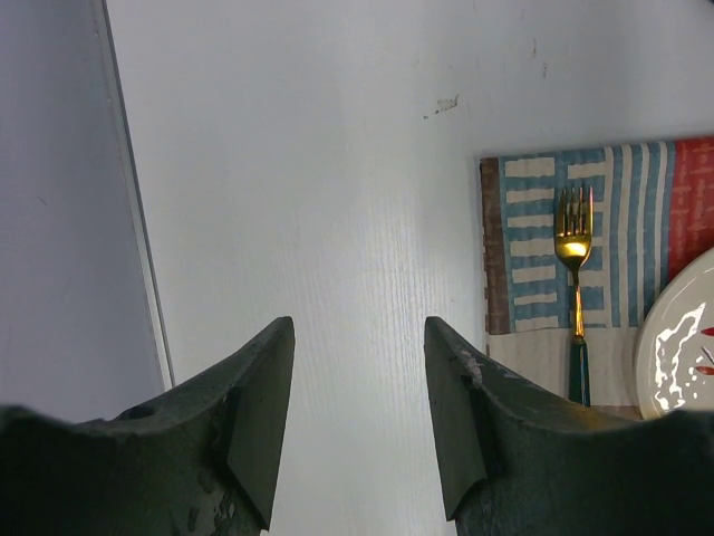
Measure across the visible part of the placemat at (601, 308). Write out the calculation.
Actual span ≈ 18.6 cm
Edges: (596, 149), (605, 405)
Span in pixels = √((605 − 596)² + (405 − 149)²) = 256 px
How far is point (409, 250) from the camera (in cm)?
33.5
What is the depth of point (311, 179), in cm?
34.2
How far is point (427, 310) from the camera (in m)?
0.341
